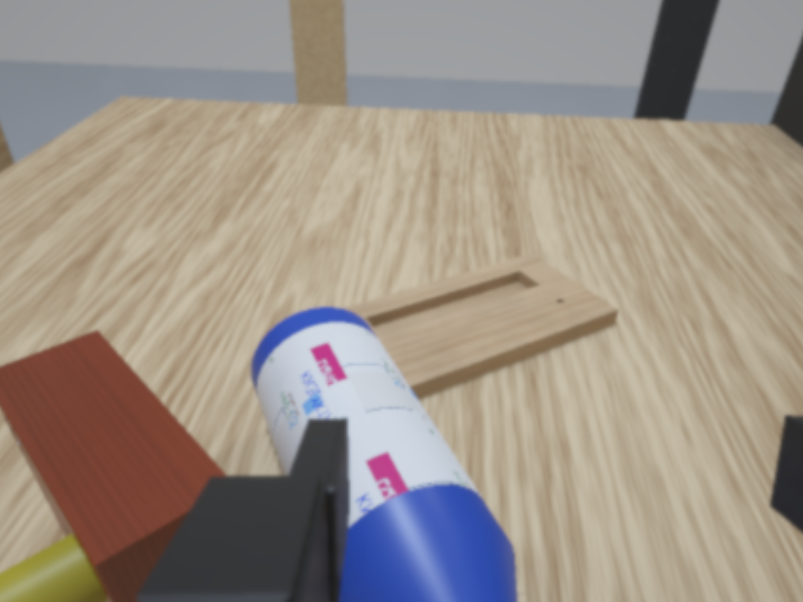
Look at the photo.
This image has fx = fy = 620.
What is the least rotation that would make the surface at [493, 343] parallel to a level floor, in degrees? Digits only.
1

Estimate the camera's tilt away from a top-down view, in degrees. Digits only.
57

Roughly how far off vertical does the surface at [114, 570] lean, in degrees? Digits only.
0

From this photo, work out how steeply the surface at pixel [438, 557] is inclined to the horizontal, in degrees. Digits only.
27

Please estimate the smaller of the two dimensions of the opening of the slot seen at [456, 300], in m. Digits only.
0.022

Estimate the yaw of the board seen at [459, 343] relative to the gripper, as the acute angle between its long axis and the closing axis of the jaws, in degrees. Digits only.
29

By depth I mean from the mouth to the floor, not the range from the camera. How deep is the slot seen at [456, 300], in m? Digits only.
0.009

